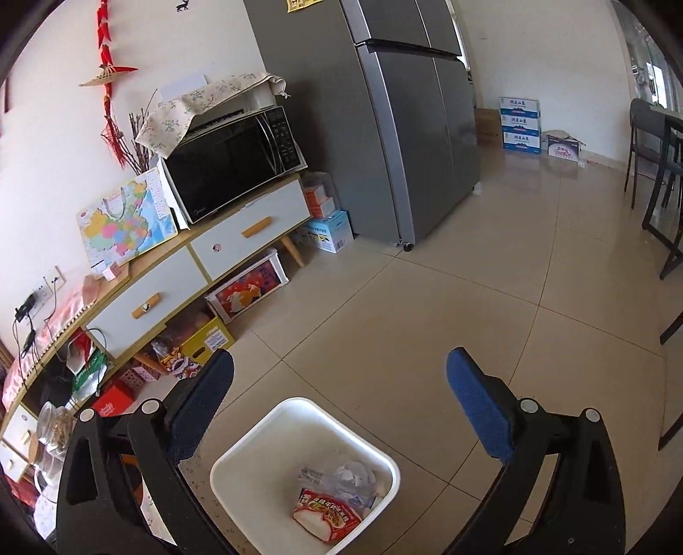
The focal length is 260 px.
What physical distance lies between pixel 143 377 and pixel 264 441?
0.83 m

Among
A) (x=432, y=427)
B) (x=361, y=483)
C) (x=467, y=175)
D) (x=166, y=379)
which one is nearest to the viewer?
(x=361, y=483)

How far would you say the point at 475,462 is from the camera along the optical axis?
0.41 meters

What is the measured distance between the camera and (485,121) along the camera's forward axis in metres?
2.01

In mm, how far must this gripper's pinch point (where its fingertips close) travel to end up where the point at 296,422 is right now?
332

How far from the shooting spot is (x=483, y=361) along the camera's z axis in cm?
59.8

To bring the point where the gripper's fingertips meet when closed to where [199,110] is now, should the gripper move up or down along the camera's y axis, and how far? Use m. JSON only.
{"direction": "up", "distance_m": 0.519}

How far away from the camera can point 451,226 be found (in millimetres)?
1122

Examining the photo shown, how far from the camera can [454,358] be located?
0.327ft

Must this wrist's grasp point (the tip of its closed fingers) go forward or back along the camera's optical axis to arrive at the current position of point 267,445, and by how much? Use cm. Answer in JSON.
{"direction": "forward", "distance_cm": 22.5}

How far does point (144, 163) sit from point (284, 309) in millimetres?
809

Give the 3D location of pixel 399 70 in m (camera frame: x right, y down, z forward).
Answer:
(0.195, -0.705, 0.669)

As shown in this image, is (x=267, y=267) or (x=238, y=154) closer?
(x=238, y=154)

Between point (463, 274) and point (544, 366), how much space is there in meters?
0.45

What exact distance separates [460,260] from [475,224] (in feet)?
0.94

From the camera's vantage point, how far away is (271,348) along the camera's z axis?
835 mm

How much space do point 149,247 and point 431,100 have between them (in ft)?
4.02

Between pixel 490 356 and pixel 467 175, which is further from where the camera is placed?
pixel 467 175

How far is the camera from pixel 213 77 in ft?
2.61

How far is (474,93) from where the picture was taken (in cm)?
202.2

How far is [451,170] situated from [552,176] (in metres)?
1.10

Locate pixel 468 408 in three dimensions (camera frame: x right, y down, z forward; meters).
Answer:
(0.048, 0.049, 0.082)

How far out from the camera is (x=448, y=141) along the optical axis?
39.20 inches

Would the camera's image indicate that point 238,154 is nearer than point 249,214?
Yes

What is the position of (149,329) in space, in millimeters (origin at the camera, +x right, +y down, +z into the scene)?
(-659, 173, 714)

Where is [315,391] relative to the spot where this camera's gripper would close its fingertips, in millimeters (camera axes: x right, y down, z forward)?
(-73, 270, 543)

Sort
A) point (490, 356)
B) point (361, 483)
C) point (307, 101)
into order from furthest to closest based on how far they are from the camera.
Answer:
point (307, 101) > point (490, 356) > point (361, 483)
